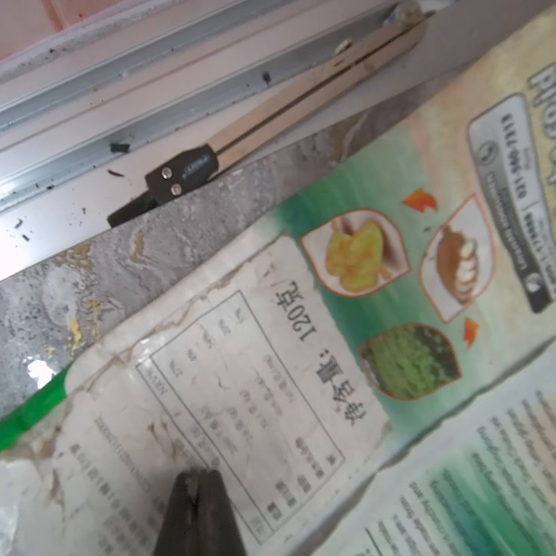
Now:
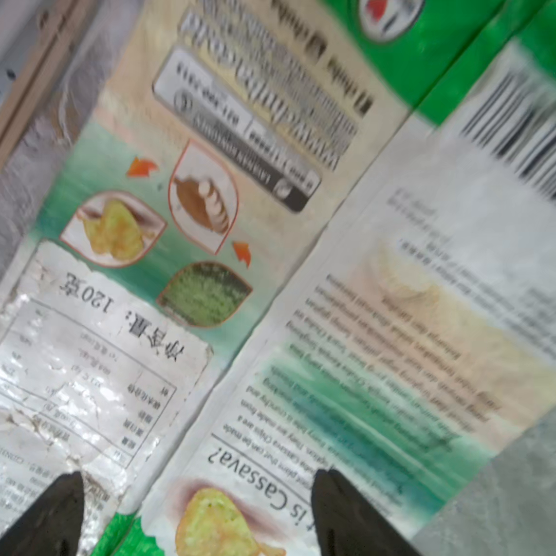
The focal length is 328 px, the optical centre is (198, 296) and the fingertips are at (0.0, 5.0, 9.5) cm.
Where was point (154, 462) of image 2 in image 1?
[292, 546]
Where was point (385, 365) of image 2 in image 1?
out of view
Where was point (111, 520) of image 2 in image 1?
out of view
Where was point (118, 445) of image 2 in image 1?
[261, 510]
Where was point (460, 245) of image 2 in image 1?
out of view
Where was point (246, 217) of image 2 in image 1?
[489, 297]
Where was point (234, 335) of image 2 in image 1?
[419, 419]
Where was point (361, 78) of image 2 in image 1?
out of view
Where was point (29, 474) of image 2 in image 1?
[150, 510]
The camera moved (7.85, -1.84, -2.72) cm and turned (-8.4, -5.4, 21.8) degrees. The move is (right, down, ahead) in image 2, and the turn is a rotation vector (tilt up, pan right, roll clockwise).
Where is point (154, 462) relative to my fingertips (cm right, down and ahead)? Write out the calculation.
In image 1: (292, 546)
Lens distortion: small
Without the rotation = (292, 546) rotated by (8.4, 5.4, -21.8) degrees = (391, 433)
Parallax in x = 391 − 154 = 237 px
Pixels from centre = 391 − 198 = 193 px
Depth = (focal length × move right − pixels from centre × move ahead) ÷ parallax = (328 × 7.85 − 193 × (-2.72)) ÷ 237 = (2574.8 − (-524.96)) ÷ 237 = 3099.76 ÷ 237 = 13.1 cm
Right of the camera ≈ -1.7 cm
Down from the camera ≈ 6.2 cm
From the fingertips = (right, down, depth) − fingertips = (-1.7, 6.2, 13.1) − (0.0, 5.0, 9.5) = (-1.7, 1.2, 3.6) cm
Is that point where the fingertips would close? no
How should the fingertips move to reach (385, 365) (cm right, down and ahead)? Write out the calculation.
In image 1: out of view, so can't triangulate
Estimated depth ≈ 12.9 cm
Right of the camera ≈ 7.4 cm
Down from the camera ≈ 2.5 cm
From the fingertips = (right, down, depth) − fingertips = (7.4, 2.5, 12.9) − (0.0, 5.0, 9.5) = (7.4, -2.5, 3.4) cm
Is that point where the fingertips would close? no
